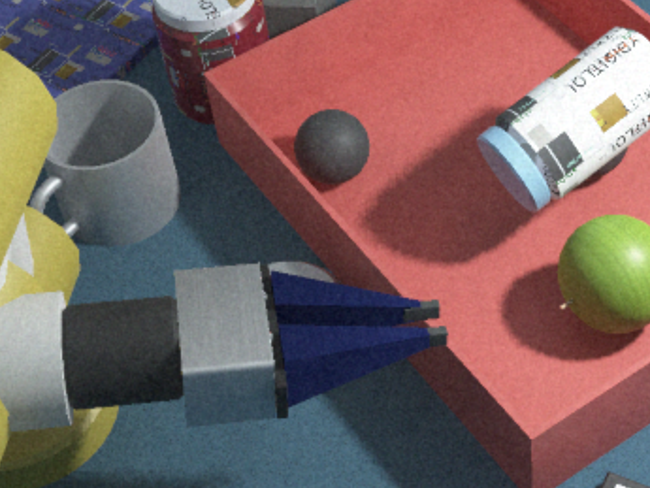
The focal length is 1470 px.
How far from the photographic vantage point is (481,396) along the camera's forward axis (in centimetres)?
91.4

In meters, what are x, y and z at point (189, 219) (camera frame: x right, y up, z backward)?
(-0.101, 0.019, -1.116)

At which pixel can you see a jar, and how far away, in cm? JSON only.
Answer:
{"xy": [204, 23], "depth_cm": 109.2}

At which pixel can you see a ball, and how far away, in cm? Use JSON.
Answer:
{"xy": [332, 146], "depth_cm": 107.7}

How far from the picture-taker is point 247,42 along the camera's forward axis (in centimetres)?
111.8

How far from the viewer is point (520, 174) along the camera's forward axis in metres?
0.975

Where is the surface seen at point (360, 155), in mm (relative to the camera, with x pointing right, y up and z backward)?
(26, 65, -1088)

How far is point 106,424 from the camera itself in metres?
0.989

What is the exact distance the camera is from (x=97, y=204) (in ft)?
3.515

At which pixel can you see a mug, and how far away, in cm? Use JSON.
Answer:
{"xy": [113, 189], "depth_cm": 106.1}

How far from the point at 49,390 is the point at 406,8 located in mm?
508

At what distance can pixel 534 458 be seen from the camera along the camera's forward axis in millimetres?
891

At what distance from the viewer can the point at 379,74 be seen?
1191 millimetres

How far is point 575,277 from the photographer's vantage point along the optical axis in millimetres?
962
